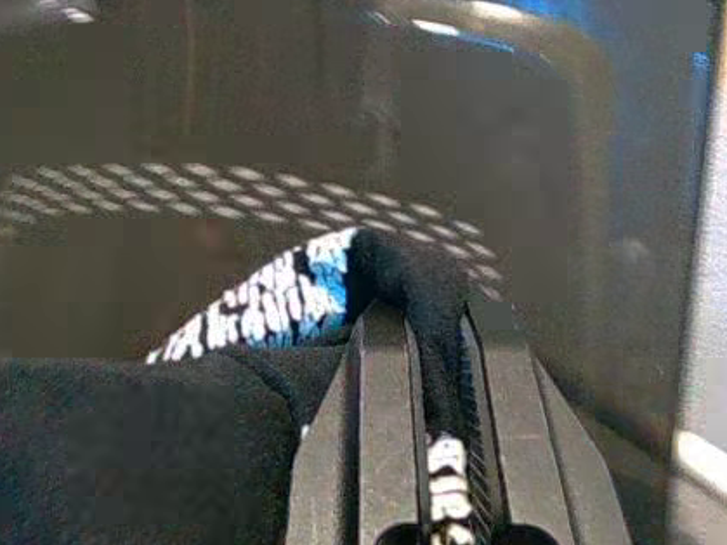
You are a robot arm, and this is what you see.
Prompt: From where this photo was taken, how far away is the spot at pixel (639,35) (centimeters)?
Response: 28.0cm

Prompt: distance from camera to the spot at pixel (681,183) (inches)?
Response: 11.2in

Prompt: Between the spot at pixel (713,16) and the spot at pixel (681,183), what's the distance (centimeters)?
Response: 6.8cm

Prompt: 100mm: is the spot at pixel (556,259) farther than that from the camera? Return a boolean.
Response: true

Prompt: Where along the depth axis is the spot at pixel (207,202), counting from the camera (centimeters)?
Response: 33.4cm

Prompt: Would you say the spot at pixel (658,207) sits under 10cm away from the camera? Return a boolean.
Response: false

